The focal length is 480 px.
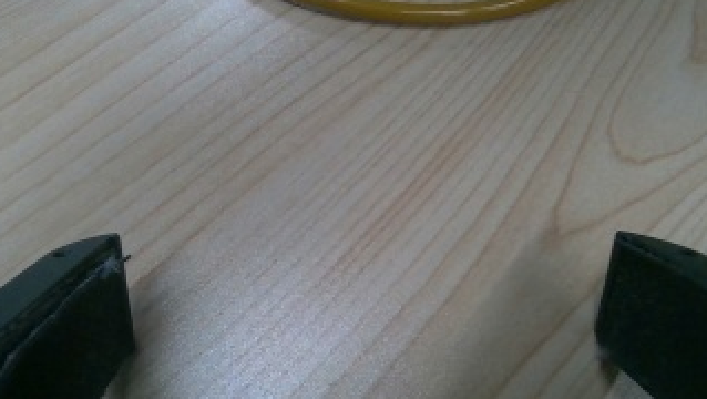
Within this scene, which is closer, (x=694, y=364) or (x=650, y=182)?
(x=694, y=364)

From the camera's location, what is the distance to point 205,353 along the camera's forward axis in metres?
0.091

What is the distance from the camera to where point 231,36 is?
0.133m

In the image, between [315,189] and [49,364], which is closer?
[49,364]

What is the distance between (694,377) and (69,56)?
15.2 centimetres

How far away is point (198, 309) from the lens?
0.095m

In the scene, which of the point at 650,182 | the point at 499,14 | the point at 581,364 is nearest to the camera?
the point at 581,364

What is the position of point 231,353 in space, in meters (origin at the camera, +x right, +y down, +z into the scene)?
(-0.024, 0.030, 0.092)

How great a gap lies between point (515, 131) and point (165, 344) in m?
0.094

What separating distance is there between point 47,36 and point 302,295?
0.343 ft

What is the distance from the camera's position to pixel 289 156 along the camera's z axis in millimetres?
115

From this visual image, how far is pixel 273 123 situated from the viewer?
0.393 ft

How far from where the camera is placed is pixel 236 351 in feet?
0.301

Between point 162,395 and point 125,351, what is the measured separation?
1.1 cm

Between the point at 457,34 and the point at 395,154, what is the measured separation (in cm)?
4.5

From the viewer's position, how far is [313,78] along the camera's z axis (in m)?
0.127

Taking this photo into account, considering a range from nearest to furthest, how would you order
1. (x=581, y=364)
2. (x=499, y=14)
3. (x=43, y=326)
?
(x=43, y=326), (x=581, y=364), (x=499, y=14)

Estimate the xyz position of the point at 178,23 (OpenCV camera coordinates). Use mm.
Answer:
(-50, -50, 135)

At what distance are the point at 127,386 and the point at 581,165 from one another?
11.1cm

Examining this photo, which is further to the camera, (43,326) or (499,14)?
(499,14)

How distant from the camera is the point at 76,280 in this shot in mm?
66

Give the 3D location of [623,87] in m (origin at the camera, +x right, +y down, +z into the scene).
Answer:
(0.069, -0.029, 0.132)

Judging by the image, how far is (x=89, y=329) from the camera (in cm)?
6.8
